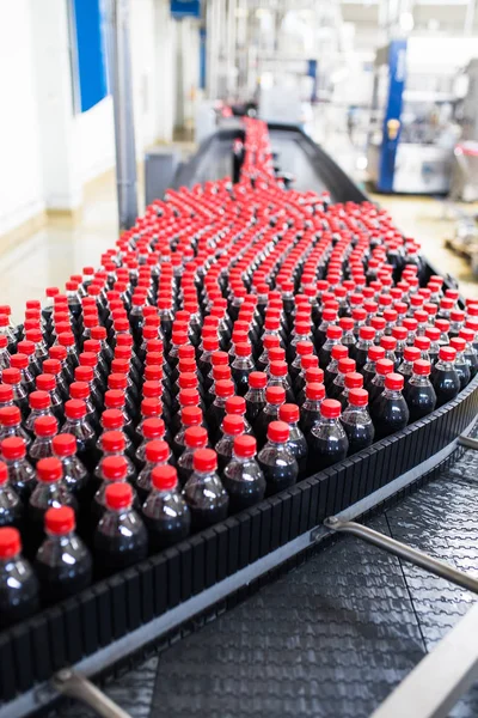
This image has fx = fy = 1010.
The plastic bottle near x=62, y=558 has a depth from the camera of 1.06 meters.
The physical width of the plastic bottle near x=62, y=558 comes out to 0.06 meters.
